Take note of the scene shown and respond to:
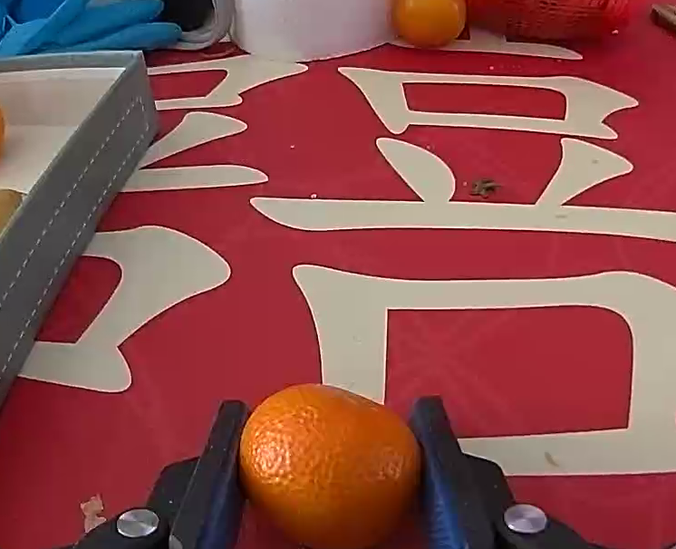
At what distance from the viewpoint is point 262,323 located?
15.0 cm

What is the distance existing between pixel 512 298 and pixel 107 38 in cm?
21.2

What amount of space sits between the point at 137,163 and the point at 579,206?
158 millimetres

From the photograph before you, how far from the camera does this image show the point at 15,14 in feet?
0.756

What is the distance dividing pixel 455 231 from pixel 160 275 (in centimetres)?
9.1

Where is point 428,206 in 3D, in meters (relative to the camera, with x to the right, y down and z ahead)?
(0.029, -0.022, 0.177)

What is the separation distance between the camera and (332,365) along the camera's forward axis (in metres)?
0.141

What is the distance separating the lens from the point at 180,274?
0.162m

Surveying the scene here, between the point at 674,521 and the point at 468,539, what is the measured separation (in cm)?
7.4

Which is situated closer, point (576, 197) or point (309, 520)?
point (309, 520)

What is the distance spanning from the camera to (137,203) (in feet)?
0.601

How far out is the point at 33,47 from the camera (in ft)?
0.700

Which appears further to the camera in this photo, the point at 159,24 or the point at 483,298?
the point at 159,24

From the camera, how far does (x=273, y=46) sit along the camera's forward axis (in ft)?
0.774

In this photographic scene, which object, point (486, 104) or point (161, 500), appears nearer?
point (161, 500)

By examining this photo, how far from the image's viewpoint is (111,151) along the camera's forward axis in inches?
6.87

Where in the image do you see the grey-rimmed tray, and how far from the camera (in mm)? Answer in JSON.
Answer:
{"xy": [53, 239], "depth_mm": 149}

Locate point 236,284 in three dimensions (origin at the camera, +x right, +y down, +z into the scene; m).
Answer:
(-0.029, 0.003, 0.159)

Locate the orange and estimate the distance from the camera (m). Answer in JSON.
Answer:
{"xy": [331, 479], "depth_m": 0.089}
